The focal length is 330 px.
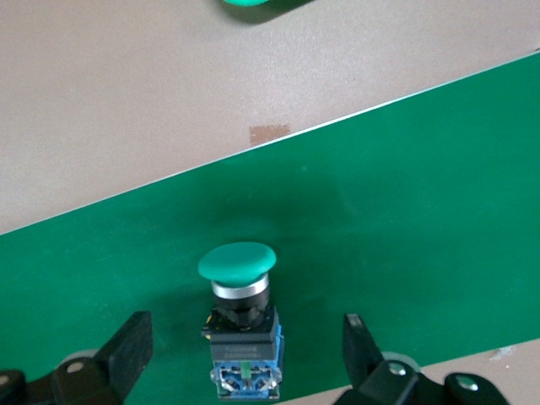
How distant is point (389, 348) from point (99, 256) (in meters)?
0.17

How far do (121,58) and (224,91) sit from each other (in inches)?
3.01

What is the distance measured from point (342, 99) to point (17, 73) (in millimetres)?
236

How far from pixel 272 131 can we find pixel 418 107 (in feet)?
0.34

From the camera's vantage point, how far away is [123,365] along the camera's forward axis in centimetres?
12.1

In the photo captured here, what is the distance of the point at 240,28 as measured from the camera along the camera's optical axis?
0.22 metres

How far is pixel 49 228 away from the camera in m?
0.18

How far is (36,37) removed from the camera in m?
0.23

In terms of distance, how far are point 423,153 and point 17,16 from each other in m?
0.28

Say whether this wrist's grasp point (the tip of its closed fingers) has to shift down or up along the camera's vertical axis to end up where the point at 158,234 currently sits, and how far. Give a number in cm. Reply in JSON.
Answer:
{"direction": "up", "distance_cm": 4.3}

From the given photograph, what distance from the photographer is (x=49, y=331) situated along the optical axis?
19.4 cm

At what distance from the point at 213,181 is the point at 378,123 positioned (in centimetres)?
8.8

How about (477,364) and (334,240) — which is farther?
(477,364)

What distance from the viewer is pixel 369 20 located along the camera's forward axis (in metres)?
0.22

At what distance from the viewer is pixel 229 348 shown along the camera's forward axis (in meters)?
0.15

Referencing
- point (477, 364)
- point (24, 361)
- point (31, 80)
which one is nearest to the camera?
point (24, 361)

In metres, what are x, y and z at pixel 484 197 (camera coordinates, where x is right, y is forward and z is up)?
(0.108, 0.165, 0.004)

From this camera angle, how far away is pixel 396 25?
217 millimetres

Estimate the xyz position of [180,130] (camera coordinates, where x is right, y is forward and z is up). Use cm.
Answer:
(-6.7, 23.8, 5.4)

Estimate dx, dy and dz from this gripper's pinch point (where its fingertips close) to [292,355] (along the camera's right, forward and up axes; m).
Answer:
(0.022, 0.024, -0.028)

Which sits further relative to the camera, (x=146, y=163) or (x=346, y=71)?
(x=146, y=163)

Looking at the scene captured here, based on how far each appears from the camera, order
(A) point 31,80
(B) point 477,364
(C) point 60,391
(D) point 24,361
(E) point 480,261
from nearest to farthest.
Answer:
(C) point 60,391
(E) point 480,261
(D) point 24,361
(A) point 31,80
(B) point 477,364

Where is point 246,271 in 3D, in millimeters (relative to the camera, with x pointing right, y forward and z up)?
(-12, 148, -31)

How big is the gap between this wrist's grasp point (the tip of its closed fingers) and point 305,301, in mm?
35

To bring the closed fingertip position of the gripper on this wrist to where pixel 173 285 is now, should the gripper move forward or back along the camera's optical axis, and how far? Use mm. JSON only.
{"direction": "forward", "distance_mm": 20}

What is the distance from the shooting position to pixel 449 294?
175 mm

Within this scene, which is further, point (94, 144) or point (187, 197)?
point (94, 144)
